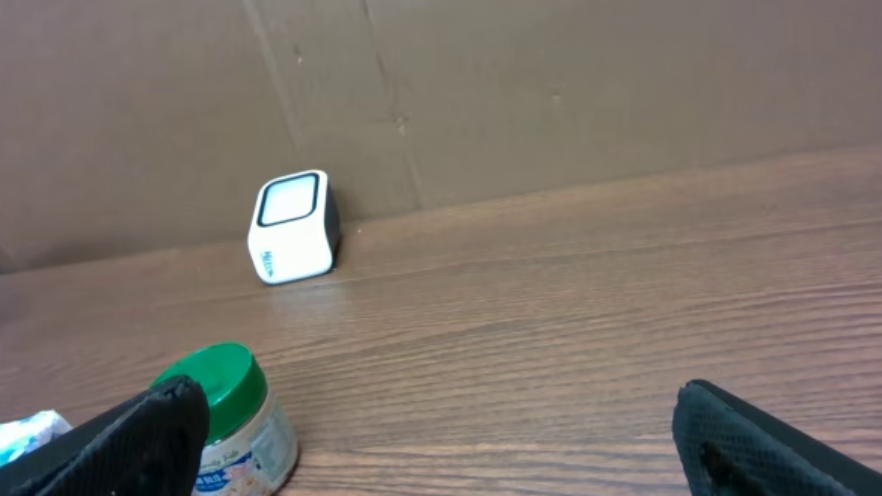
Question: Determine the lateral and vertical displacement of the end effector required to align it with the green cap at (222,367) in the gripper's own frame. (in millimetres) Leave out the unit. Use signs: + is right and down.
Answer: (-134, 130)

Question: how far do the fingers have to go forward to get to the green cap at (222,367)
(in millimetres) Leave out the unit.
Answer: 158

